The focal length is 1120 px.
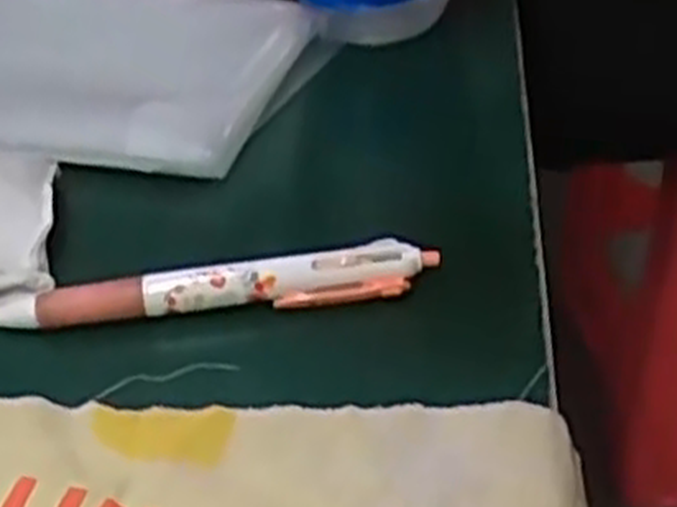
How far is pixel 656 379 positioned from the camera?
3.845 feet

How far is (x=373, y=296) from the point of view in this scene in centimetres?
35.7

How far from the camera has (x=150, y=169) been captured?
1.397 feet

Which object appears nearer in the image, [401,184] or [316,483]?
[316,483]

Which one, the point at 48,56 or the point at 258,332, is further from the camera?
the point at 48,56

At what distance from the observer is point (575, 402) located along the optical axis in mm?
1175

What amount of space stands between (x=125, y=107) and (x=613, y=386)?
2.795ft

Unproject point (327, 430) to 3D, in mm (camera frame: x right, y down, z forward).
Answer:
(-3, 49, 314)

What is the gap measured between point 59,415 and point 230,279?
6.9cm

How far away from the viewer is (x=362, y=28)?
50.6 centimetres

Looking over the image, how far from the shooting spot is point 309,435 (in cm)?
31.3

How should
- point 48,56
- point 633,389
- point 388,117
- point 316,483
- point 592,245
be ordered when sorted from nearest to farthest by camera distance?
point 316,483 → point 48,56 → point 388,117 → point 592,245 → point 633,389

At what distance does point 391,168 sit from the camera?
0.51 meters

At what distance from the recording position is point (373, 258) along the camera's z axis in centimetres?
35.7

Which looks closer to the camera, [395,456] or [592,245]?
[395,456]

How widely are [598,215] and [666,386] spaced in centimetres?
23.4

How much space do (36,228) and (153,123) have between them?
6.4 cm

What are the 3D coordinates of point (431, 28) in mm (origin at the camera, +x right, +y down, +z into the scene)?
(41, -101, 507)

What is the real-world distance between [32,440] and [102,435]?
2.0cm

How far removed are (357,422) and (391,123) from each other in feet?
0.75

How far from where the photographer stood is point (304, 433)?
31.4cm

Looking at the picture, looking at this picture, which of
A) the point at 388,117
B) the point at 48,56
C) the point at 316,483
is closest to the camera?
the point at 316,483

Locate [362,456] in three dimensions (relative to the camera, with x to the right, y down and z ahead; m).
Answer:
(0.006, 0.055, 0.304)
